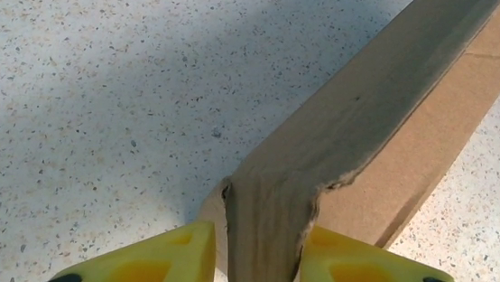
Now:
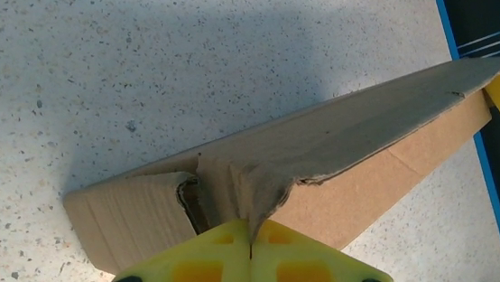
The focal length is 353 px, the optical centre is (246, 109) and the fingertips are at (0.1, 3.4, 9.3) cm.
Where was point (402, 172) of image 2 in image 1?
[486, 65]
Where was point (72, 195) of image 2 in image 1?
[187, 210]
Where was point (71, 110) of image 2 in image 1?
[160, 139]
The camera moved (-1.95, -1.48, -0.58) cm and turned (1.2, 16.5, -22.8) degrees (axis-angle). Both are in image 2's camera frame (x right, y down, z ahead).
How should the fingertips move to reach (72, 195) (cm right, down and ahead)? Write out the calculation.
Match in image 1: (187, 210)
Lens distortion: small
With the camera's turn undone = (187, 210) rotated by (-1.2, -16.5, 22.8) degrees = (34, 174)
Shift in x = 34 - 72 = -38 px
Pixels from centre = 34 - 246 = -212 px
Depth = (focal length * move right - pixels from centre * move ahead) / shift = (353 * (-1.95) - (-212) * (-0.58)) / (-38) = (-688.35 - 122.96) / (-38) = -811.31 / (-38) = 21.4 cm
Right of the camera = (x - centre x) * depth / focal length = (72 - 246) * 21.4 / 353 = -10.5 cm
Down from the camera = (y - centre y) * depth / focal length = (195 - 109) * 21.4 / 353 = 5.2 cm
From the fingertips = (right, down, depth) - fingertips = (-10.5, 5.2, 21.4) - (0.1, 3.4, 9.3) = (-10.6, 1.8, 12.1) cm
Between the fingers? no
